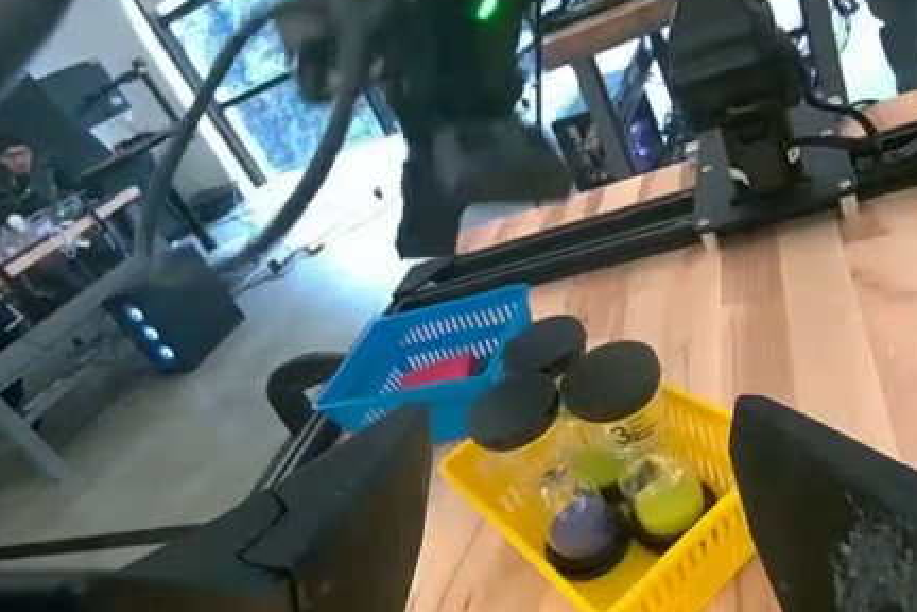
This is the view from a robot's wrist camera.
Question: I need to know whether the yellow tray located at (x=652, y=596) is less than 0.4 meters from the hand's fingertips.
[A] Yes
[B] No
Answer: A

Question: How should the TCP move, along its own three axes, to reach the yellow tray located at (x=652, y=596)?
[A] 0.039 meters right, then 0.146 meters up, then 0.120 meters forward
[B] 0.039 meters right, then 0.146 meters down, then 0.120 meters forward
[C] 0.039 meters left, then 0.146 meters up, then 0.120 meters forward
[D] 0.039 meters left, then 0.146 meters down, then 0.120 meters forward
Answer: B

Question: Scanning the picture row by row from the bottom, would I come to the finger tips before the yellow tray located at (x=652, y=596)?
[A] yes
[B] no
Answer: B

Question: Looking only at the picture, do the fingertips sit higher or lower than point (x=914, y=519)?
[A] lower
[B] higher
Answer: B

